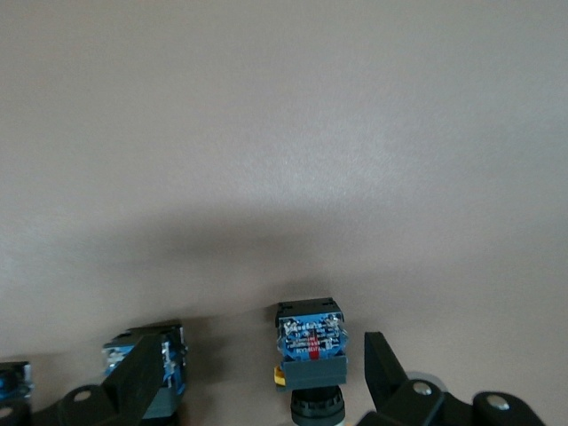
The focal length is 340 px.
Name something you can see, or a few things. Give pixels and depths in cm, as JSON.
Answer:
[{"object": "yellow button", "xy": [311, 360], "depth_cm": 17.4}]

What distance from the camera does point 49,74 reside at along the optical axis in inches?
7.73

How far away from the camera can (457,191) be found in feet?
0.673

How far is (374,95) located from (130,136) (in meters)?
0.145

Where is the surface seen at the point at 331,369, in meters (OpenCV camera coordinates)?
(0.023, 0.079, 0.175)

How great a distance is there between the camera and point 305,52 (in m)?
0.200

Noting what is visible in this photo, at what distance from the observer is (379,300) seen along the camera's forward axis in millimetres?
206

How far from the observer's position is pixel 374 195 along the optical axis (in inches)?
8.04

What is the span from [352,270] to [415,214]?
0.050m

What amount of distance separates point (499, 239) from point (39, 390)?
0.290 metres

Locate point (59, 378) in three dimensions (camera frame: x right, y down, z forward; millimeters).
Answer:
(-135, 98, 202)

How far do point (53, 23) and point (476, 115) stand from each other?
0.253 m

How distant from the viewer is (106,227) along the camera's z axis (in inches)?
7.90

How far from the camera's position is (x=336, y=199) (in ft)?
0.668

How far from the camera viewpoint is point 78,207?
0.199 metres
